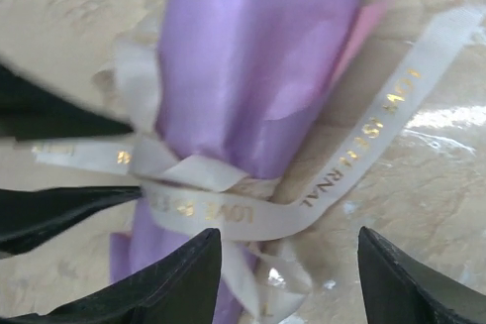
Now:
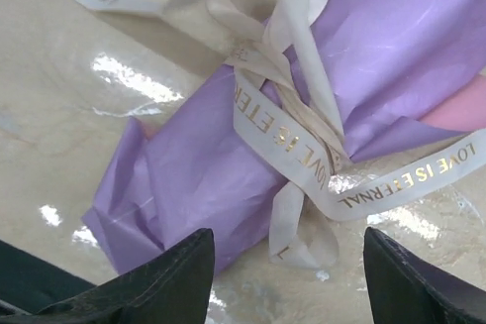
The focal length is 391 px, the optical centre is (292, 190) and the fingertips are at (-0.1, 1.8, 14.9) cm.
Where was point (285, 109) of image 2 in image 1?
[168, 184]
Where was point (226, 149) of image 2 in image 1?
[161, 231]
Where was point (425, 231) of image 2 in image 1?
[409, 193]
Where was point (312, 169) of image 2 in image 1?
[220, 218]
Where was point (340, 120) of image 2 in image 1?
[220, 160]
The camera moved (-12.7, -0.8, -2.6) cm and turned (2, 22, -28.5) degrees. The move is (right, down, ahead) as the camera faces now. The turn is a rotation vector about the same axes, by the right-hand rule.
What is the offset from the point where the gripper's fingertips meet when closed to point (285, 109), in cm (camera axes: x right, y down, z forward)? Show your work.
Same point in image 1: (168, 184)
Lens distortion: small
Without the rotation = (168, 184) rotated by (-2, -22, 28.5) degrees = (-3, 84)
Parallax in x = -3 - 285 = -288 px
Pixels from centre = -3 - 292 = -295 px
Depth = (focal length * move right - pixels from centre * move ahead) / parallax = (391 * (-12.7) - (-295) * (-2.6)) / (-288) = (-4965.7 - 767) / (-288) = -5732.7 / (-288) = 19.9 cm
Right of the camera = (x - centre x) * depth / focal length = (285 - 292) * 19.9 / 391 = -0.4 cm
Down from the camera = (y - centre y) * depth / focal length = (109 - 190) * 19.9 / 391 = -4.1 cm
Offset = (right, down, depth) - fingertips = (-0.4, -4.1, 19.9) - (-0.1, 1.8, 14.9) = (-0.3, -5.9, 5.0) cm
Between the fingers? no
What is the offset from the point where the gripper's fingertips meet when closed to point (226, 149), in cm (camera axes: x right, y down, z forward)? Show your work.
Same point in image 1: (161, 231)
Lens distortion: small
Without the rotation = (161, 231) rotated by (-2, -22, 28.5) degrees = (-45, 128)
Parallax in x = -45 - 226 = -271 px
Pixels from centre = -45 - 292 = -337 px
Depth = (focal length * move right - pixels from centre * move ahead) / parallax = (391 * (-12.7) - (-337) * (-2.6)) / (-271) = (-4965.7 - 876.2) / (-271) = -5841.9 / (-271) = 21.6 cm
Right of the camera = (x - centre x) * depth / focal length = (226 - 292) * 21.6 / 391 = -3.6 cm
Down from the camera = (y - centre y) * depth / focal length = (149 - 190) * 21.6 / 391 = -2.3 cm
Offset = (right, down, depth) - fingertips = (-3.6, -2.3, 21.6) - (-0.1, 1.8, 14.9) = (-3.5, -4.1, 6.7) cm
Between the fingers? no
